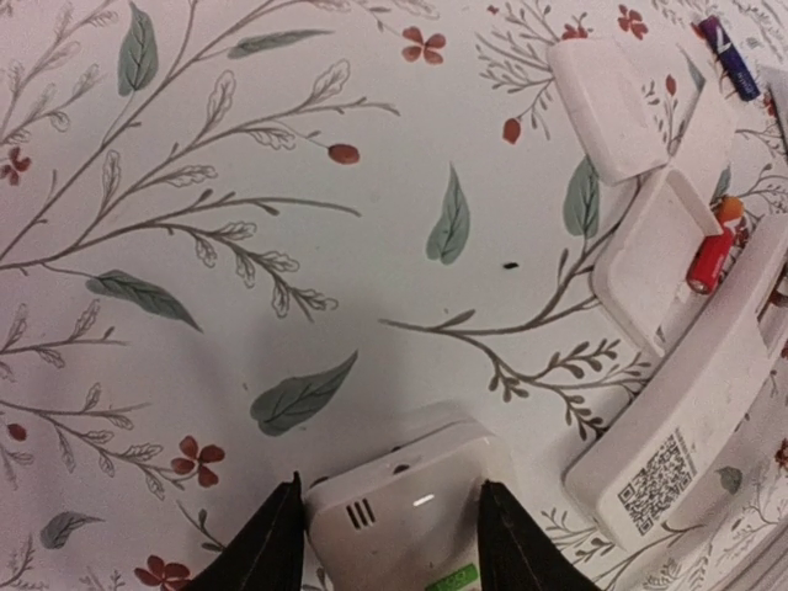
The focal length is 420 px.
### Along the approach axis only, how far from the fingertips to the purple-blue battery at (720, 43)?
About 10.2 centimetres.

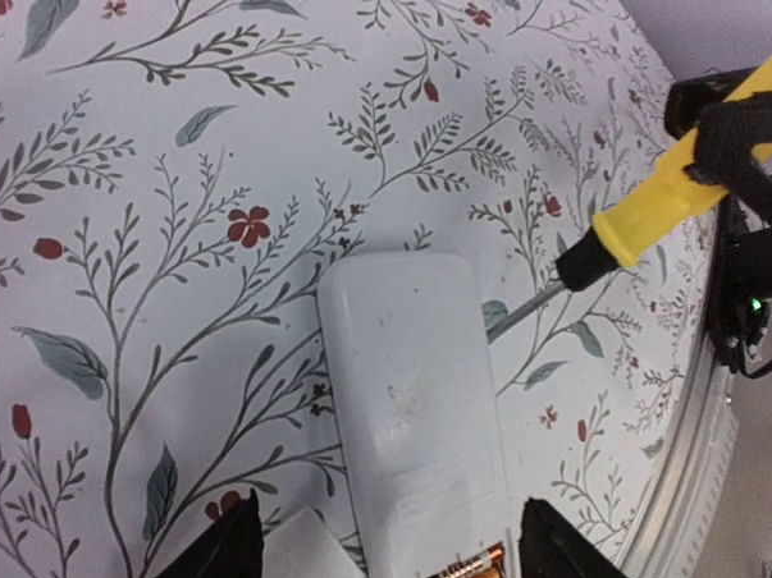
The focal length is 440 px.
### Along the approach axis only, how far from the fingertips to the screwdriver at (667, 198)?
About 3.7 centimetres.

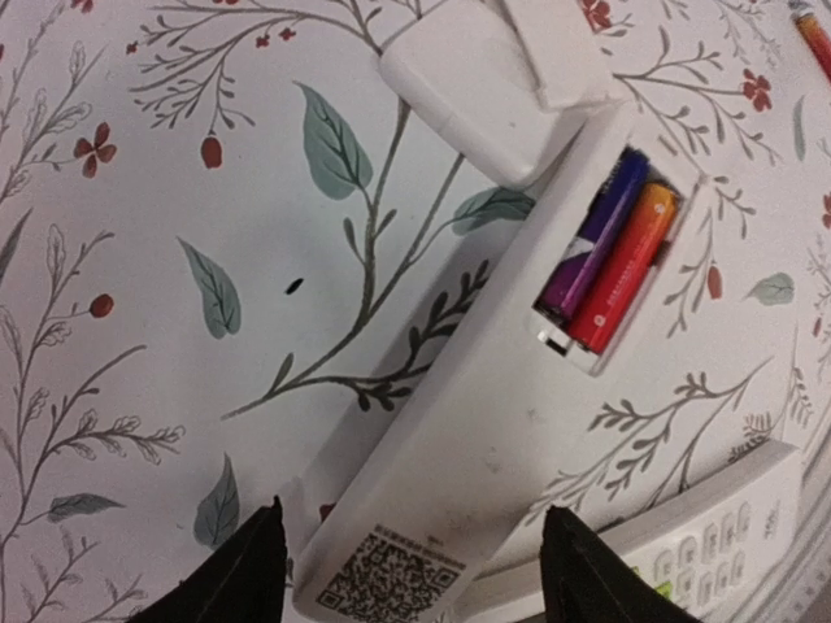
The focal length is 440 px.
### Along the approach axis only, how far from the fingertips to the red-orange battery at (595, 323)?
About 1.8 centimetres.

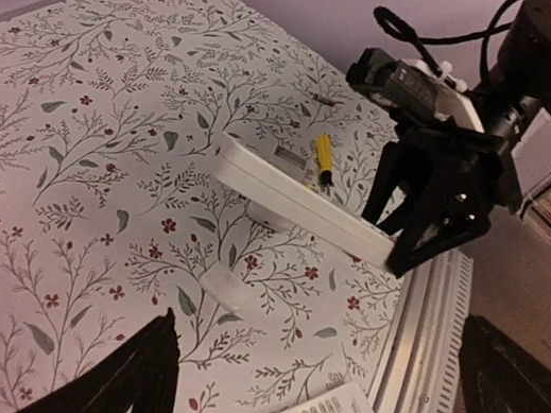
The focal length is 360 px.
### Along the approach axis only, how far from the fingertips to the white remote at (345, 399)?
About 10.6 centimetres.

